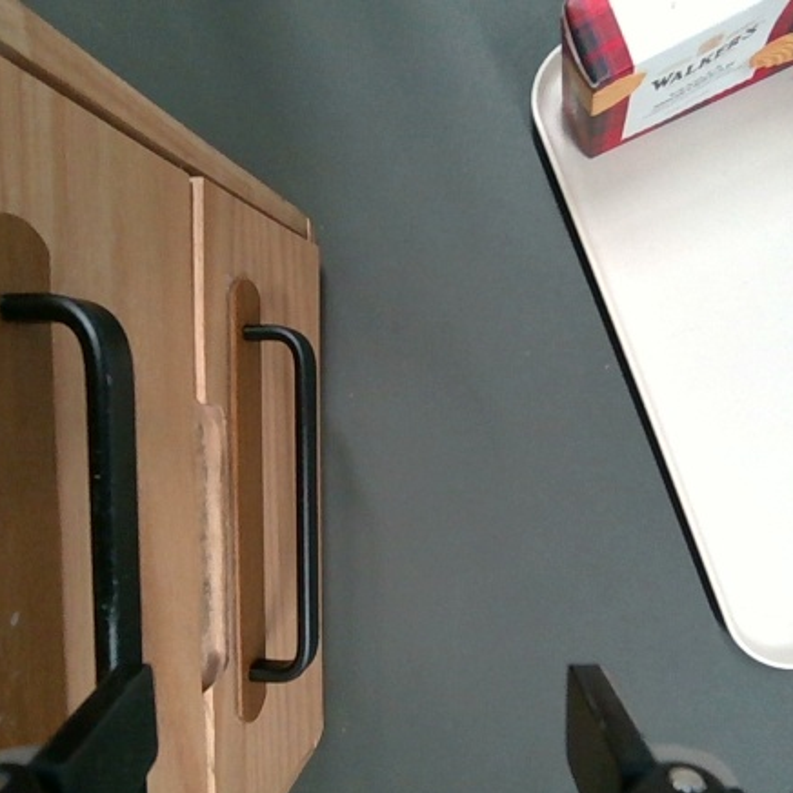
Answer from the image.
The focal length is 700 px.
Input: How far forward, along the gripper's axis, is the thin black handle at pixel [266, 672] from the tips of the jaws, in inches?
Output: 6.6 inches
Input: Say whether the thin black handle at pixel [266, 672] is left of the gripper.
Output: yes
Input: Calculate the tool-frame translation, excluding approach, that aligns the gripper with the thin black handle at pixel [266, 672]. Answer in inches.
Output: left 2.1 inches and down 3.2 inches
